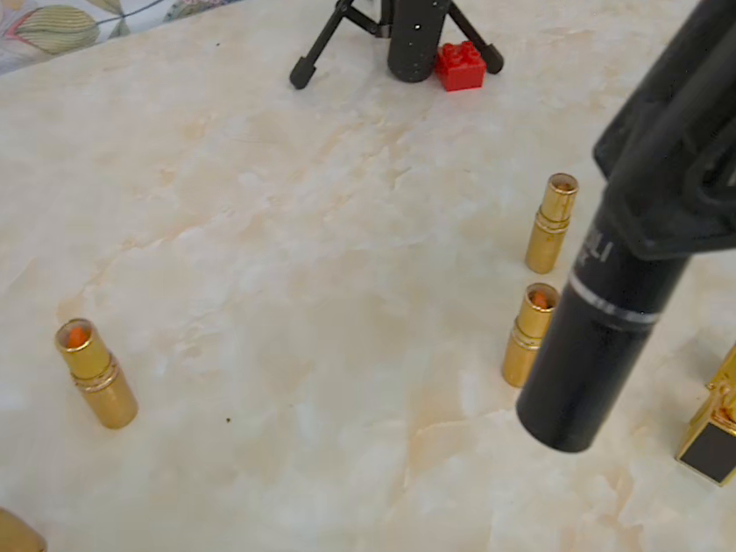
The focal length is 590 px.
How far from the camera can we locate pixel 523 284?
34.7 centimetres

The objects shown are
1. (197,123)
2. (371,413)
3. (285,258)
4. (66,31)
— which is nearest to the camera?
(371,413)

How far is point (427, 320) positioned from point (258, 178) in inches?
6.20

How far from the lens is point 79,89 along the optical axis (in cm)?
47.1

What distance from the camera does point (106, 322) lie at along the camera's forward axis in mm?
328

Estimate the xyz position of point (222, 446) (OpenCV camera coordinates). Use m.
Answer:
(-0.068, 0.075, 0.281)

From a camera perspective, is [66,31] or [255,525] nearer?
[255,525]

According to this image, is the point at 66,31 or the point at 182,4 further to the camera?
the point at 182,4

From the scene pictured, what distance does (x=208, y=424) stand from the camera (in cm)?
28.8

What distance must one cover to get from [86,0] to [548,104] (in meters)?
0.408

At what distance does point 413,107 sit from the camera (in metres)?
0.463

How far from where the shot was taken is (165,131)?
437mm

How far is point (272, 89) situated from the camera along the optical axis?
475 mm

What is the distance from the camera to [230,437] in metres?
0.284

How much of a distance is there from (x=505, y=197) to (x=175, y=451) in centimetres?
25.0

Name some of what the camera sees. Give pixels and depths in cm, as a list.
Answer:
- square gold lipstick (735, 403): 24.2 cm

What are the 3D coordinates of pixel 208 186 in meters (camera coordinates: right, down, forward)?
(-0.106, -0.056, 0.400)

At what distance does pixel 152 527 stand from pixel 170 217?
7.30 inches
